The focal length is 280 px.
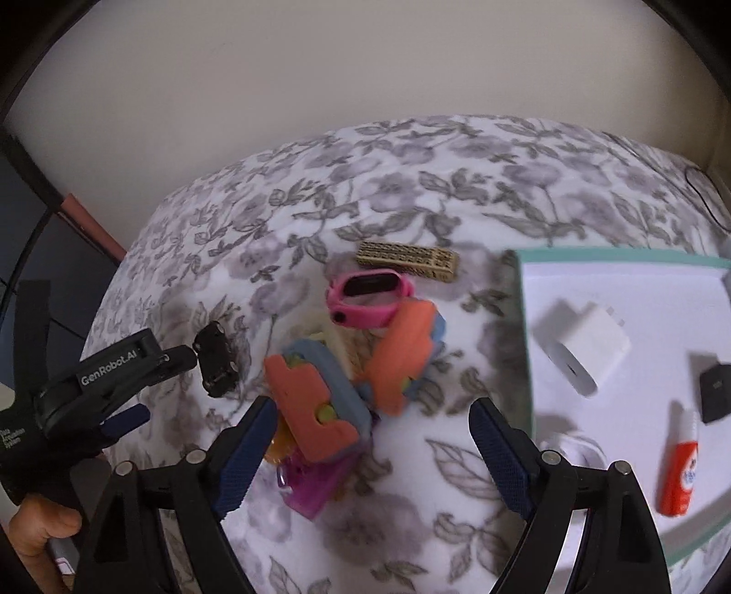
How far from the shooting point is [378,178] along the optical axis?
0.962 ft

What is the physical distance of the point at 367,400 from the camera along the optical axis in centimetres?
15.2

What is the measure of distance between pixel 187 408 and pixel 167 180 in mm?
727

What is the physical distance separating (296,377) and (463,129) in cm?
37.1

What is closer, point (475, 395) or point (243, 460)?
point (243, 460)

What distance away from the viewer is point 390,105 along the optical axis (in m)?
0.355

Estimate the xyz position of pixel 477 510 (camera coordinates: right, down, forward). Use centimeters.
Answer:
(6.5, 11.5, 13.4)

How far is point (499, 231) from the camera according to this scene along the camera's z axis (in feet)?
0.673

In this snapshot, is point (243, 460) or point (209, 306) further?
point (209, 306)

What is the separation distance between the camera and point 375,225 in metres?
0.252

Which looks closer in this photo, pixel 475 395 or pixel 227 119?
pixel 475 395

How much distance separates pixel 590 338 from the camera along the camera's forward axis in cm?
13.0

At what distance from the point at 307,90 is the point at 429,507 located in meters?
0.567

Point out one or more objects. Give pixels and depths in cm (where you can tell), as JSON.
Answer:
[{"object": "white charger", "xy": [580, 347], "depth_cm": 13.0}, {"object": "gold studded brick", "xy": [406, 260], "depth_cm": 21.4}, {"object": "red bottle", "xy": [683, 470]}, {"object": "pink watch", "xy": [368, 297], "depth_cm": 22.5}, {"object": "black adapter", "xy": [717, 393]}]

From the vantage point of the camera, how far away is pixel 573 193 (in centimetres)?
20.8

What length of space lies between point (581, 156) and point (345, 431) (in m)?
0.388

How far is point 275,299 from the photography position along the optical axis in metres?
0.256

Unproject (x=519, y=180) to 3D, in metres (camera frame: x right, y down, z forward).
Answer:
(0.154, -0.147, 0.234)
